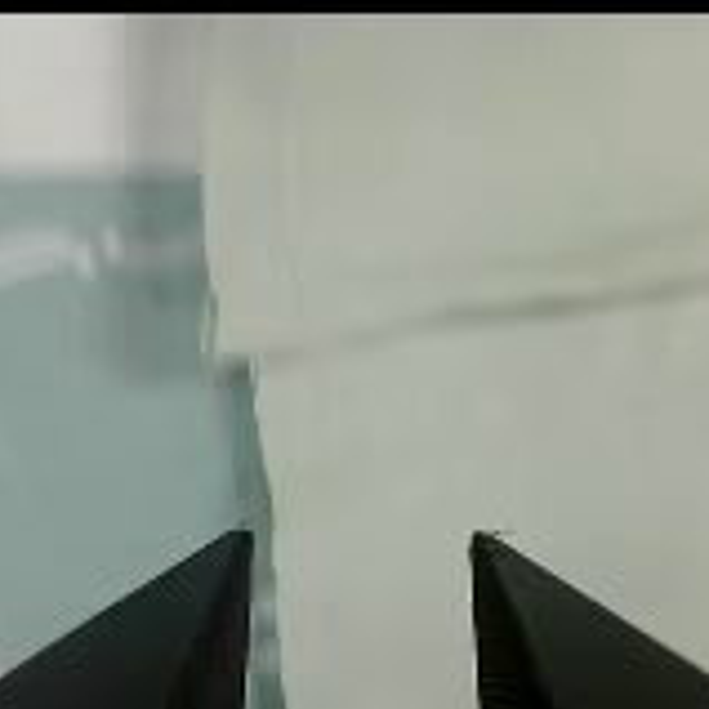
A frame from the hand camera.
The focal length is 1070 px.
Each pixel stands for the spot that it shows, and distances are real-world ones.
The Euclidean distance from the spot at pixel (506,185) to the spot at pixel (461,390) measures 6 cm.
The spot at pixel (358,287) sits 26 cm from the camera.
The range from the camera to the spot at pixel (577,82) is 26 cm.
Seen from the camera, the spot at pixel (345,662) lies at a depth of 31 cm.
